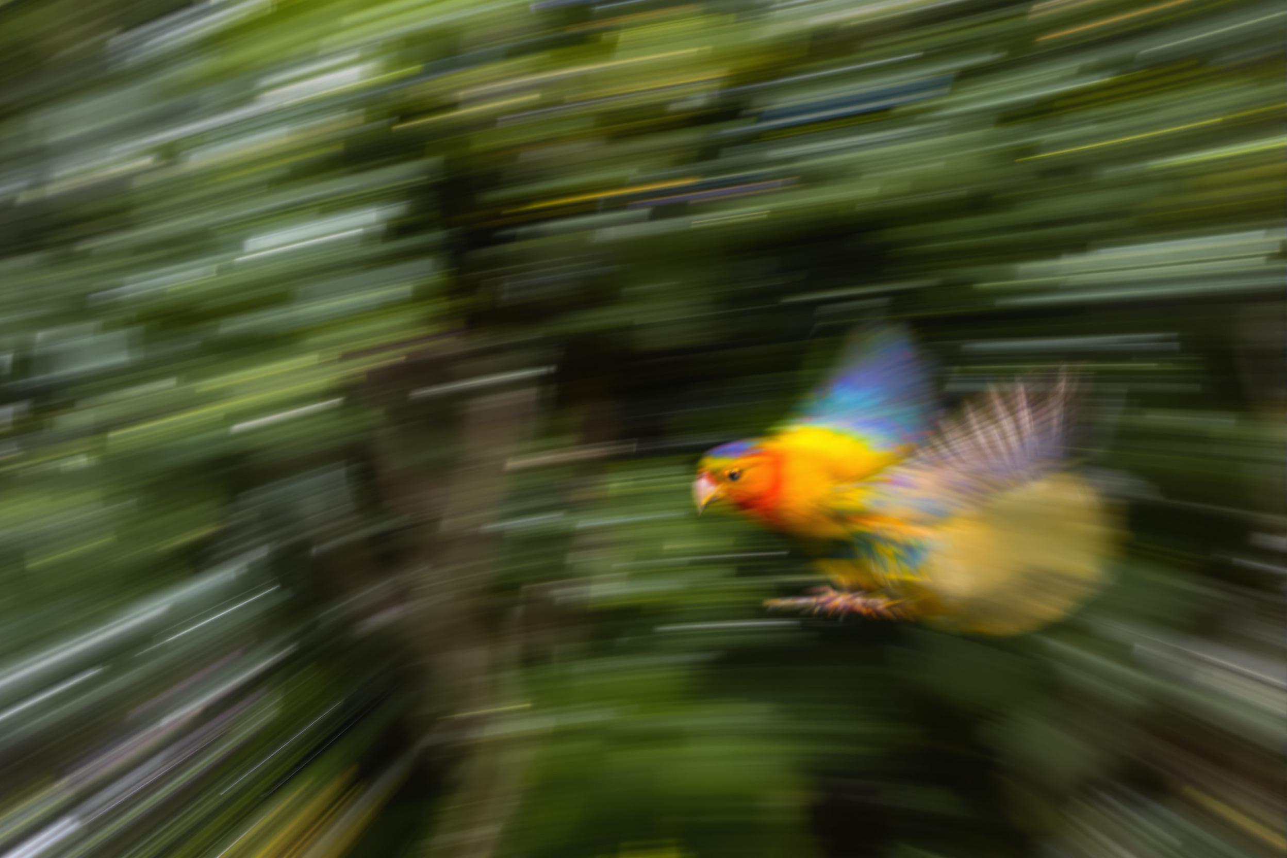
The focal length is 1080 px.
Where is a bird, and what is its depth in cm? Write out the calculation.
Pixel: (924, 494)
Opposite edges: (708, 451), (1114, 541)
Apparent size = sqrt((1114 - 708)^2 + (541 - 451)^2) = 416 px
Real size ≈ 17.0 cm
Depth = focal length * real size / apparent size = 1080 * 17.0 / 416 = 44.1 cm
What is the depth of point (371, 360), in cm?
50.5
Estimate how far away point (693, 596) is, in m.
0.480
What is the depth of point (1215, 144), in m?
0.425
